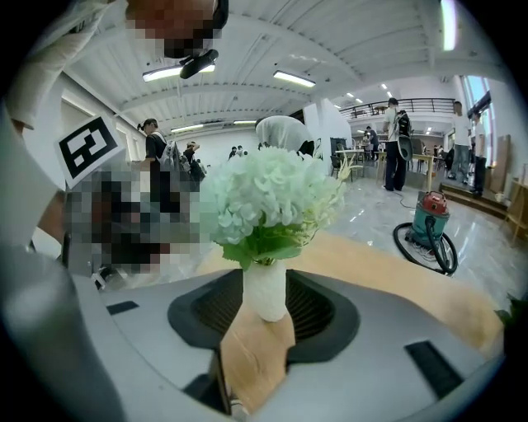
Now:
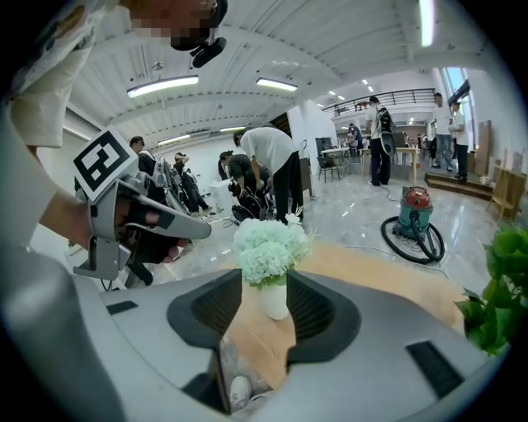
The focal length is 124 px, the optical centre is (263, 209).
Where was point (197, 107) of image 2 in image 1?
[212, 97]
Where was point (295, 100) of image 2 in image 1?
[312, 98]
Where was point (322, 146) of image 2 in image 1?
[337, 146]
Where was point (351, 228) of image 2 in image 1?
[362, 230]
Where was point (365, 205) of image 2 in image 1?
[377, 209]
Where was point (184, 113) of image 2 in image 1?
[199, 102]
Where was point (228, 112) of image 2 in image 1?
[244, 104]
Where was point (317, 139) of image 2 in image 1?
[331, 139]
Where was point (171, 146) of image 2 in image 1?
[183, 134]
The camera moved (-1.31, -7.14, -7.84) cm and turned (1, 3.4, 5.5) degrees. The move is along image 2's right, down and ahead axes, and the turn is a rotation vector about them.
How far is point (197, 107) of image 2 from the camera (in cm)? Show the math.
Match in image 1: (212, 97)
Lens distortion: too large to triangulate
Estimated depth ≈ 279.6 cm
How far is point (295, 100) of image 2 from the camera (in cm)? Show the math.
Match in image 1: (312, 98)
Lens distortion: too large to triangulate
Estimated depth ≈ 353.5 cm
